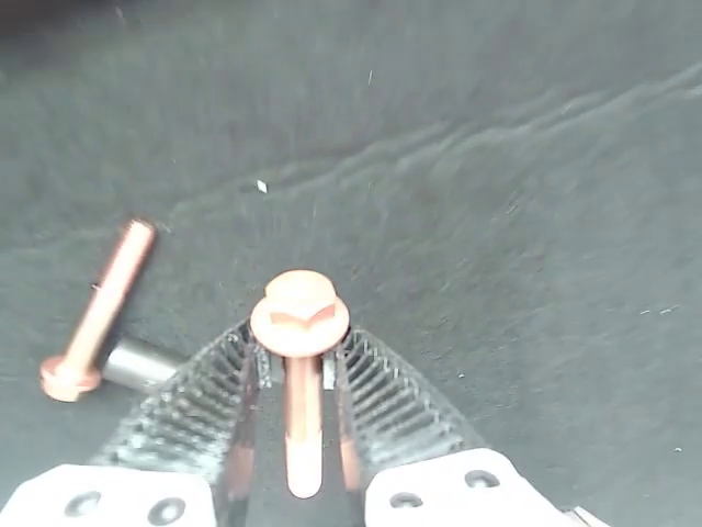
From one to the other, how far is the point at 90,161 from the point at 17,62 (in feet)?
0.128

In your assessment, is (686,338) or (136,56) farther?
(686,338)

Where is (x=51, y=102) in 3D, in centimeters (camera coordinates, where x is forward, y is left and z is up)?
(17.4, 10.1, 5.4)

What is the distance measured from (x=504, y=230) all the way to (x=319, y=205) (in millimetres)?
79

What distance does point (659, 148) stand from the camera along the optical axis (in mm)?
209

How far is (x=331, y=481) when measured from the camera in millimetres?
236

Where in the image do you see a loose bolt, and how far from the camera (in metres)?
(97, 313), 0.185 metres

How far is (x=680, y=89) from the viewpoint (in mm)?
203

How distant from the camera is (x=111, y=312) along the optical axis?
188 millimetres

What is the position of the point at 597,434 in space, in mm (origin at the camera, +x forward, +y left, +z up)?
(244, -125, -86)

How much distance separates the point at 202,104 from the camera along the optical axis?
180 mm

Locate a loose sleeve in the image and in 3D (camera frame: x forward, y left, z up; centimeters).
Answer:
(144, 360), at (19.8, 7.8, -4.1)

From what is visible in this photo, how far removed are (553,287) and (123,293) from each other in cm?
17.9

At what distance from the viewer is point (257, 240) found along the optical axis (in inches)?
7.77

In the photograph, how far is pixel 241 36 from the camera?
176 millimetres

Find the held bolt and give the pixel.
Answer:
[298, 313]

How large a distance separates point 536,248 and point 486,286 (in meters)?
0.027

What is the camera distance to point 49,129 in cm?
17.6
